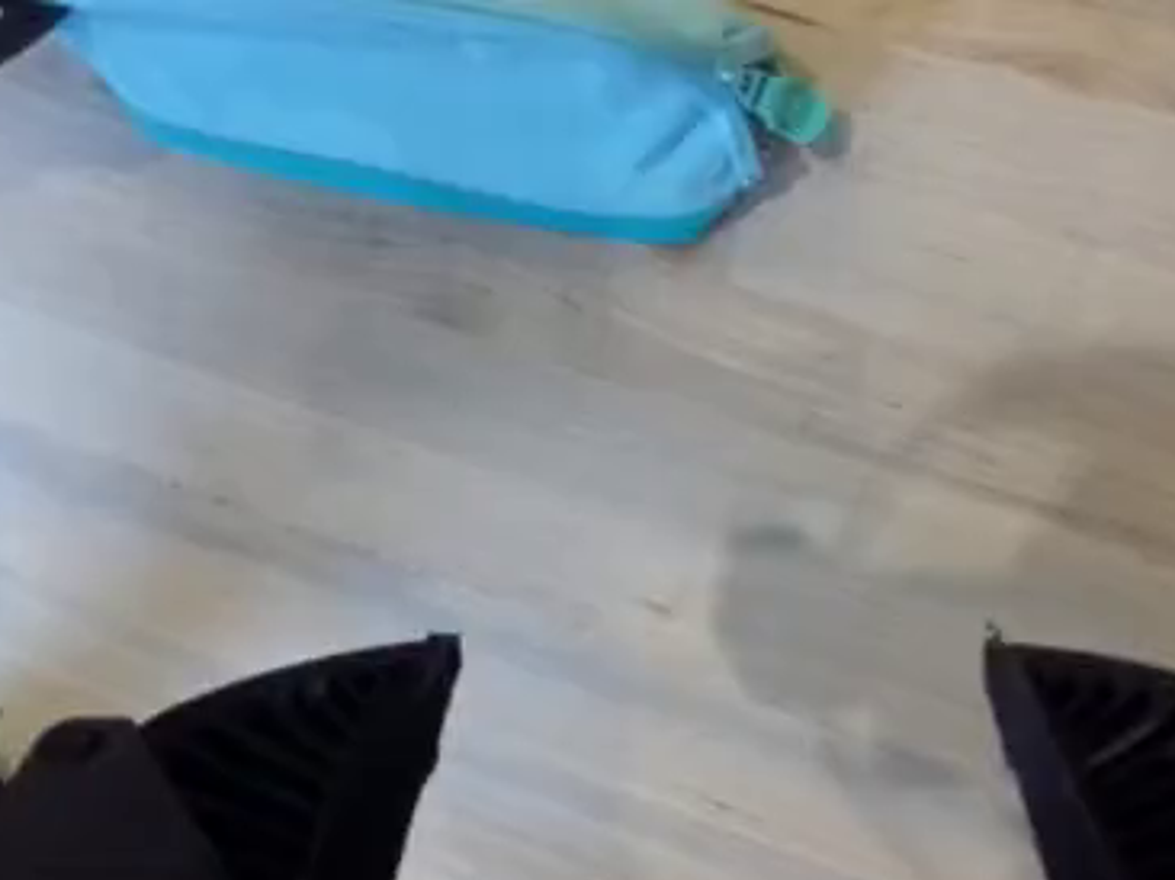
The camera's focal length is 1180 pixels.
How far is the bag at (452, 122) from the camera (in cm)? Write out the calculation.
Physical span ≈ 23.1 cm
Edges: (139, 122), (836, 122)
Span in pixels = 836 - 139 = 697 px
Distance = focal length · physical span / span in pixels = 1180 · 23.1 / 697 = 39.1 cm
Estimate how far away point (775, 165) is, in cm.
40.4
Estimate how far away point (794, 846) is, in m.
0.43
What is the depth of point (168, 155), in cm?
45.0
